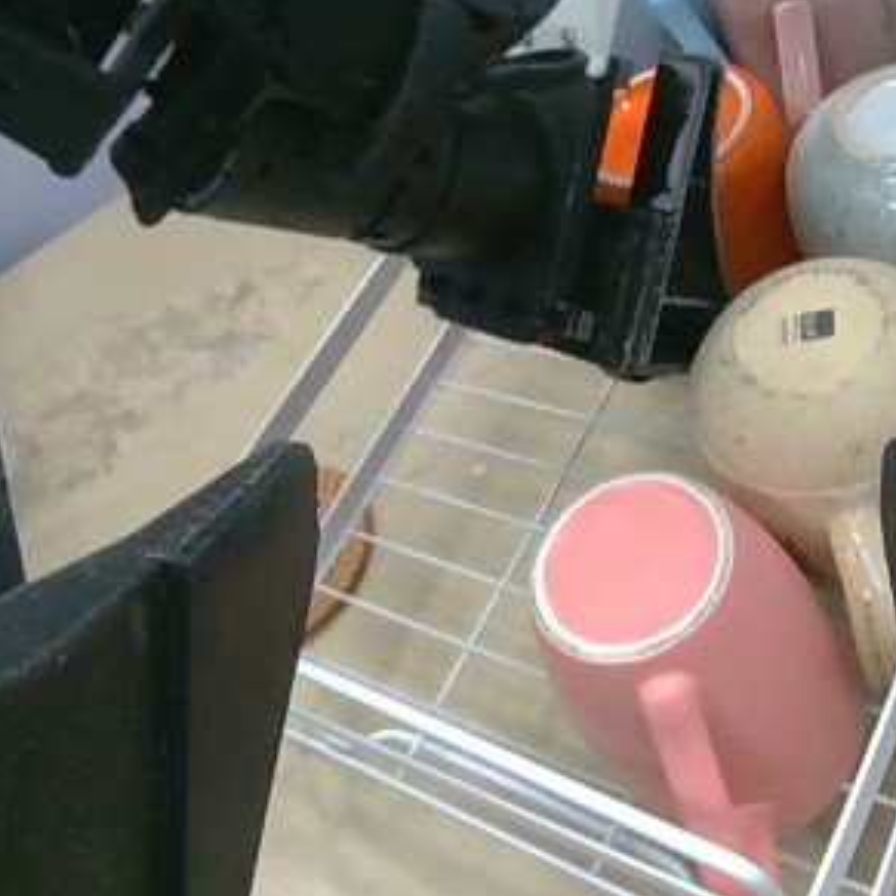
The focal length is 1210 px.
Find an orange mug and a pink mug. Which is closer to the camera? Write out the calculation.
Orange mug: pixel (752, 133), depth ≈ 44.7 cm
Pink mug: pixel (697, 663), depth ≈ 30.0 cm
Comparison: 30.0 < 44.7
Closer: pink mug
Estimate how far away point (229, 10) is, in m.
0.276
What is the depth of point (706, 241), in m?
0.401
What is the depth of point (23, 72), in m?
0.281
